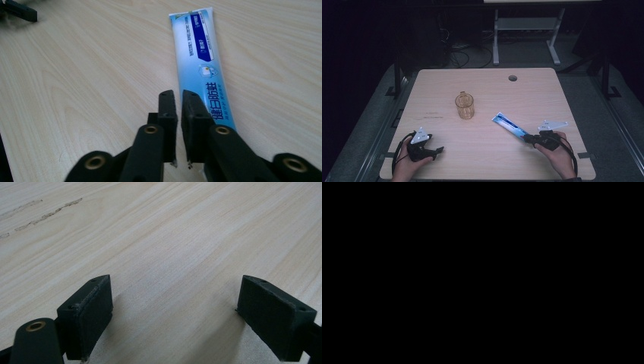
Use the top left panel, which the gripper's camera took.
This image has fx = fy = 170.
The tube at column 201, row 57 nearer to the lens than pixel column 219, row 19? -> Yep.
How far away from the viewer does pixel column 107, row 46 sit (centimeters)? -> Maybe 22.4 centimeters.
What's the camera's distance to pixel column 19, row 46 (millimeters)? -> 265 millimeters.
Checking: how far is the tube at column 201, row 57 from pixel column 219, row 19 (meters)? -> Estimated: 0.096 meters.
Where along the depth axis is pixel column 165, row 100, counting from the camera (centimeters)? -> It's 9.3 centimeters away.
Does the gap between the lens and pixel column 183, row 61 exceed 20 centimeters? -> Nope.
